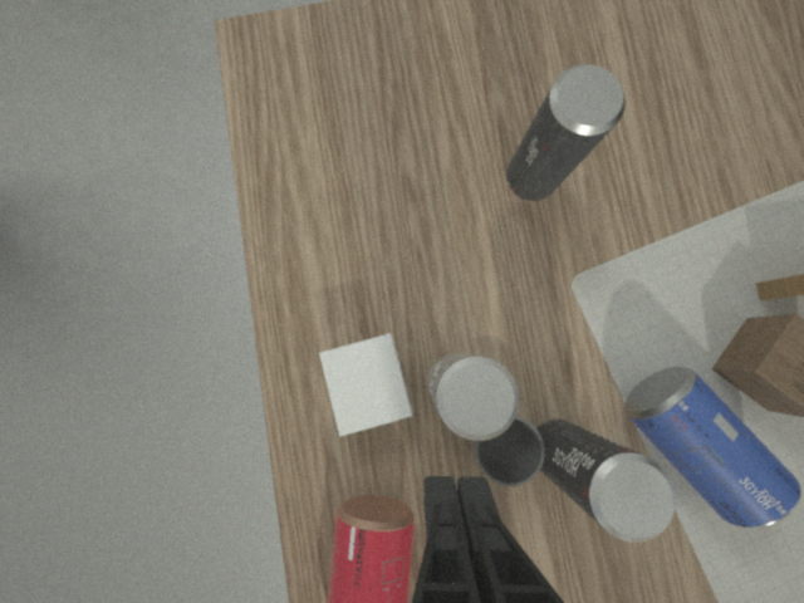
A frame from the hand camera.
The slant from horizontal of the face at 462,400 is 0 degrees.
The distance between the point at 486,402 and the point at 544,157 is 202 mm.
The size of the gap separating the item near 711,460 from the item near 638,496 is 36 mm.
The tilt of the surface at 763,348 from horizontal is 89 degrees.
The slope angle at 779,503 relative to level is 4 degrees.
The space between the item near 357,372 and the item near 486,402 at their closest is 19 mm.
